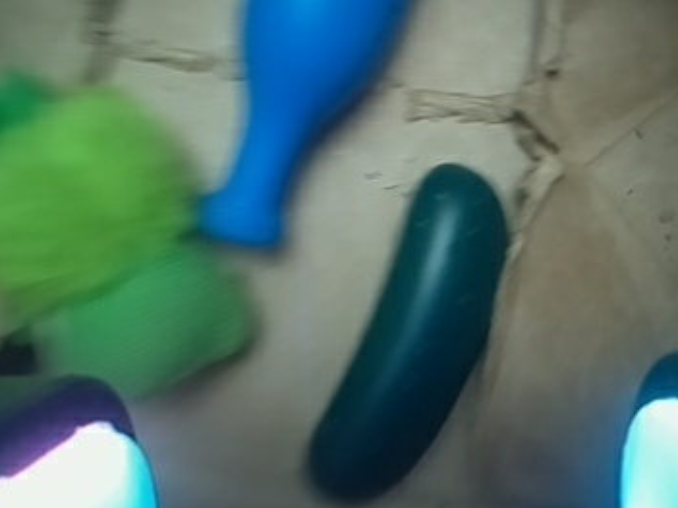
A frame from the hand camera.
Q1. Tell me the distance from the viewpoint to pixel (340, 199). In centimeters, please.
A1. 14.4

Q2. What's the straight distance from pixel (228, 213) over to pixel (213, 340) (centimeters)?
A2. 2.5

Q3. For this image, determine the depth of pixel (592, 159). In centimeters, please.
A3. 13.6

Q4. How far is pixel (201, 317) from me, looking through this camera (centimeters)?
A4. 12.3

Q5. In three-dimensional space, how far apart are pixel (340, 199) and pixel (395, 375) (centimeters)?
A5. 4.2

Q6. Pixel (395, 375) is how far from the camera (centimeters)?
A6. 12.5

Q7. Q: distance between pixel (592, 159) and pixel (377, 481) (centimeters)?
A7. 8.1

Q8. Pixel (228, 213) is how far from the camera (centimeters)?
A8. 12.7

